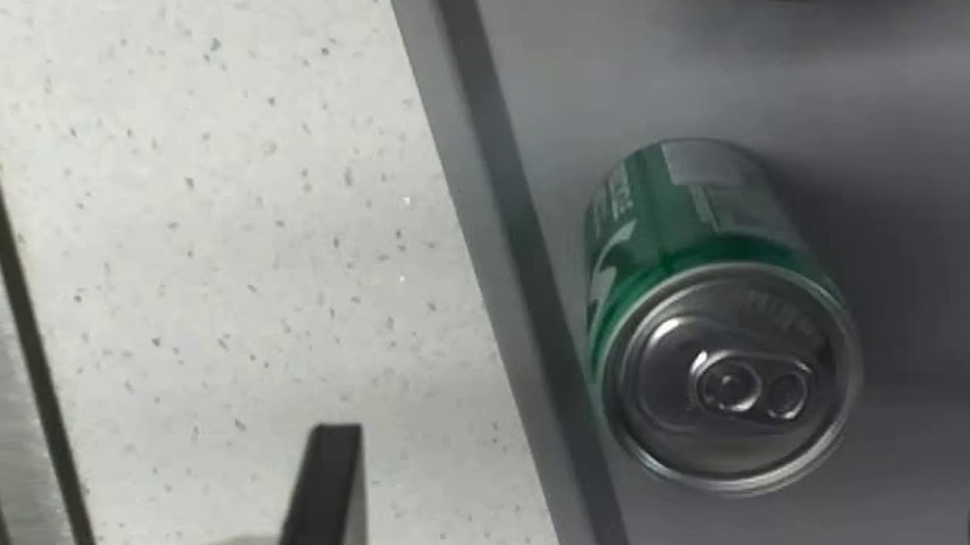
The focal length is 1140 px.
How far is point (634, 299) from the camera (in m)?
0.232
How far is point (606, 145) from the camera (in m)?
0.327
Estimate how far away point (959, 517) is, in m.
0.365
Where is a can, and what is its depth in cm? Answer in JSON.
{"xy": [720, 329], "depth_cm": 23.0}
